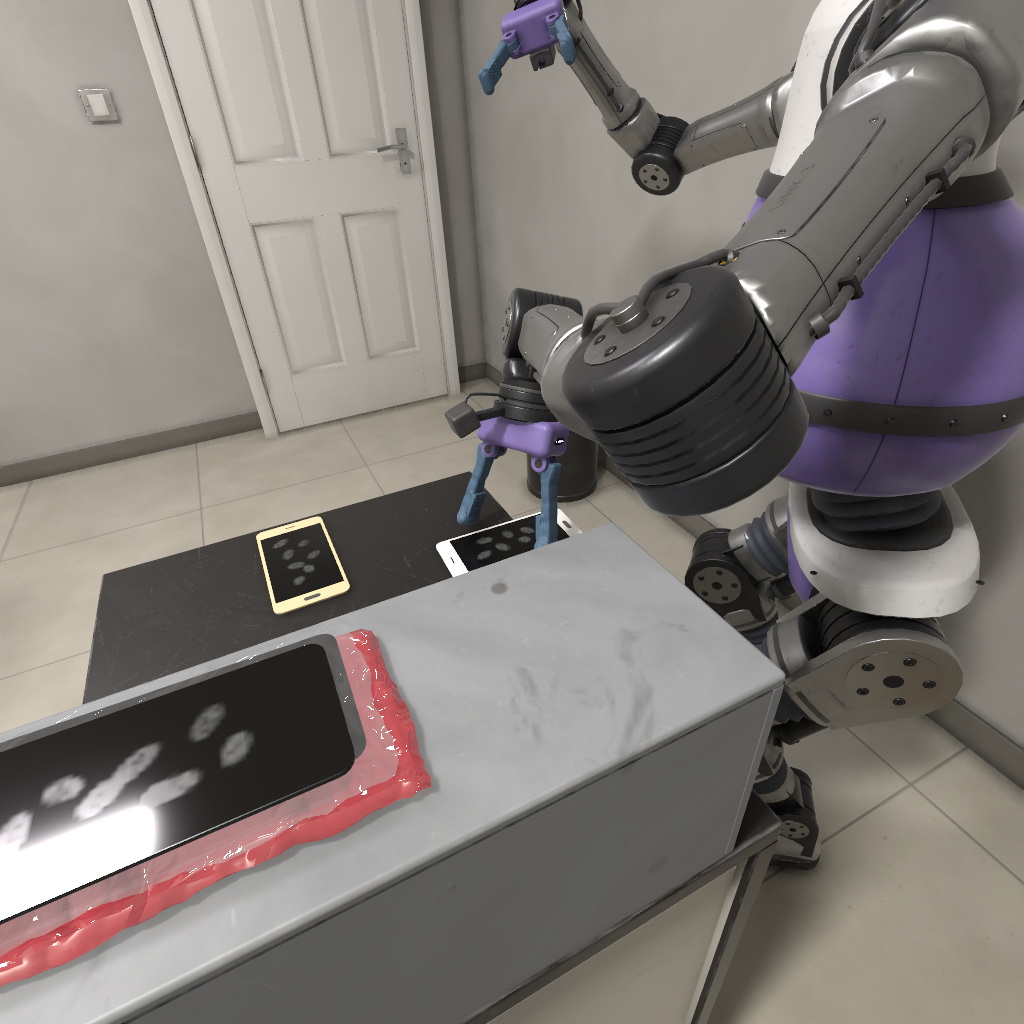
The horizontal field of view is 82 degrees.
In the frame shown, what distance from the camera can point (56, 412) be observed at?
2.261 metres

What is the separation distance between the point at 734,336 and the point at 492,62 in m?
0.778

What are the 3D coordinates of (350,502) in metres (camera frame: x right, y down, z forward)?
(-0.568, -0.033, 2.071)

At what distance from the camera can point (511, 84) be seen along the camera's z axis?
202.3 centimetres

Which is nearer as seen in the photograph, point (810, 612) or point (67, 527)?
point (810, 612)

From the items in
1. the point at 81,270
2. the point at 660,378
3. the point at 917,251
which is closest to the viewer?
the point at 660,378

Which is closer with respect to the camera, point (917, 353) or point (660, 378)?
point (660, 378)

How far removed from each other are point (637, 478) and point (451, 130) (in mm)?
2610

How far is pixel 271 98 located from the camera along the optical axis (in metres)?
1.998

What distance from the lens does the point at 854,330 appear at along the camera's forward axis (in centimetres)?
56.0

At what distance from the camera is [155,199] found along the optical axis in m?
2.081

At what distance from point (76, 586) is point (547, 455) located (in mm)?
1800

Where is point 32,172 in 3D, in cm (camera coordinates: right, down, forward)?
(-155.6, -110.1, 191.1)

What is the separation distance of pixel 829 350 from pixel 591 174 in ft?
4.815

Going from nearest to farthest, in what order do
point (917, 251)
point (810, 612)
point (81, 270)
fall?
point (917, 251)
point (810, 612)
point (81, 270)

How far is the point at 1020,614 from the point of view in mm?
1032

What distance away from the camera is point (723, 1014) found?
85.8 centimetres

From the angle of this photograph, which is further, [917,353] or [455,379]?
[455,379]

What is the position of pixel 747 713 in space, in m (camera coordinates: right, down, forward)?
(0.115, 0.098, 0.286)

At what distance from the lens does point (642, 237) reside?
1642 millimetres

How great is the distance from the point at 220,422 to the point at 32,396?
2.081ft

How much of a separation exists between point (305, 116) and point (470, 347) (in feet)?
3.713

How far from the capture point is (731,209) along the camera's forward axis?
1.342m
